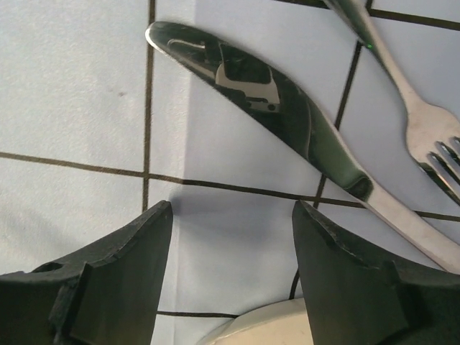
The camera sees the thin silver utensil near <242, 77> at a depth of 12.8 cm.
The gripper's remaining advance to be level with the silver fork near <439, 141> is 1.5 cm.
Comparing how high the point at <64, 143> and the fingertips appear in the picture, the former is higher.
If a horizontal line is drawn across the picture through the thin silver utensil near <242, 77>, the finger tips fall below it.
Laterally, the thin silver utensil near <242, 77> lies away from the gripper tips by 0.5 cm right.
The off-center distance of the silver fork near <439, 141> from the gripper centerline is 9.2 cm right.
